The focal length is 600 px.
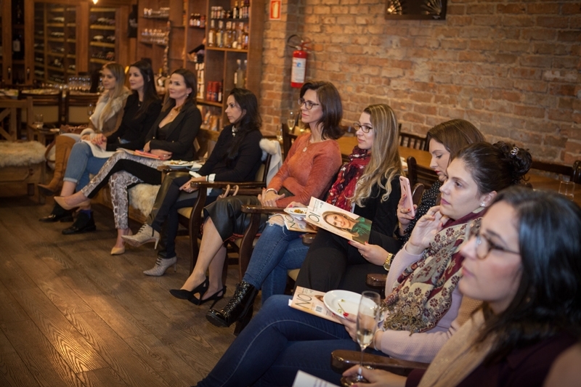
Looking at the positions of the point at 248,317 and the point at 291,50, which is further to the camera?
the point at 291,50

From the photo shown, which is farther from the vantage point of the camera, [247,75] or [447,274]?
[247,75]

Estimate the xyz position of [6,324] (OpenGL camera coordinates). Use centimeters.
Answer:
(-144, -67, -303)

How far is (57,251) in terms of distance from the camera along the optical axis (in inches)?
166

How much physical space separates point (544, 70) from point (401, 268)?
101 inches

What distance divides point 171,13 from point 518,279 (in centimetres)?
723

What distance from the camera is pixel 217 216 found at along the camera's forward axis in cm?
336

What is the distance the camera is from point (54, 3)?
918cm

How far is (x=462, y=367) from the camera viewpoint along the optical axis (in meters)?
1.41

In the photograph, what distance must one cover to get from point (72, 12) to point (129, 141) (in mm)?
5566

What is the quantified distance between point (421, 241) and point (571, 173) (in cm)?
200

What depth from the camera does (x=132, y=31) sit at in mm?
8789

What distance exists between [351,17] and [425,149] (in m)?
1.78

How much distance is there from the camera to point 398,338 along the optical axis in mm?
1846

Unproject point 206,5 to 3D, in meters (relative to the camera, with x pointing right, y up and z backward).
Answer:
(-0.98, 2.20, -6.97)

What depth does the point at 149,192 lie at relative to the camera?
4.25 m

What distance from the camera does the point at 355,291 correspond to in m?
2.54

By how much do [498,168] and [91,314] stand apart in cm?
229

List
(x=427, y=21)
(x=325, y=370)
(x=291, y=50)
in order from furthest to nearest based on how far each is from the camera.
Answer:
(x=291, y=50) > (x=427, y=21) > (x=325, y=370)

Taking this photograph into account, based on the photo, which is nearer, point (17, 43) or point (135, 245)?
point (135, 245)

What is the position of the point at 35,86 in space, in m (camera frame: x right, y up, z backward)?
(-3.76, 1.59, -8.80)

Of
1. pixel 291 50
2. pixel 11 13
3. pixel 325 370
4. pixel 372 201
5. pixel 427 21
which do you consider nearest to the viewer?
pixel 325 370

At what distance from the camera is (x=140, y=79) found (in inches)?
193
